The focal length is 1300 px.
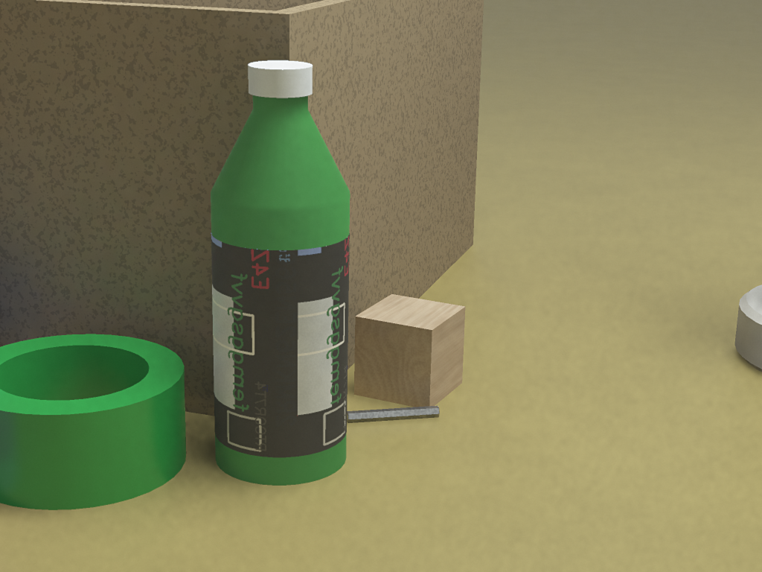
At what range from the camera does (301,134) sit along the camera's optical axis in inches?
23.82

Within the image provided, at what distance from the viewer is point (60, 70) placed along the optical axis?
688 mm

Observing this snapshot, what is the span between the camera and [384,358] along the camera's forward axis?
736 millimetres

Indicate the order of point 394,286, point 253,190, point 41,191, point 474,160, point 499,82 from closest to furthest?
point 253,190, point 41,191, point 394,286, point 474,160, point 499,82

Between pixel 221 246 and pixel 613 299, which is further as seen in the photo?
pixel 613 299

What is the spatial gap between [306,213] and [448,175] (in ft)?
1.246

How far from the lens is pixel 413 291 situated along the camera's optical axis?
0.911 metres

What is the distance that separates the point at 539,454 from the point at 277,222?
0.193 metres

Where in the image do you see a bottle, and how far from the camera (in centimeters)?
[280, 290], 60.7 centimeters

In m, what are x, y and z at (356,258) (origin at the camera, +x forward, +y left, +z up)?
(0.781, 0.015, 0.016)

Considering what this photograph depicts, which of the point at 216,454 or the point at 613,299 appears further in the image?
the point at 613,299

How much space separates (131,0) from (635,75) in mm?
1128

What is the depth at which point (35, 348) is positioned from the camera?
0.676 meters

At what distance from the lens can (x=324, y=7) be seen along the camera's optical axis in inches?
26.92

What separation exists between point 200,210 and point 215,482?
0.473 feet

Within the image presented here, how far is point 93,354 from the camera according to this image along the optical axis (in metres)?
0.684

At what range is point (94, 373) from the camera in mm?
687

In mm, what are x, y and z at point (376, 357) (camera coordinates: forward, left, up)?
(738, 2, -40)
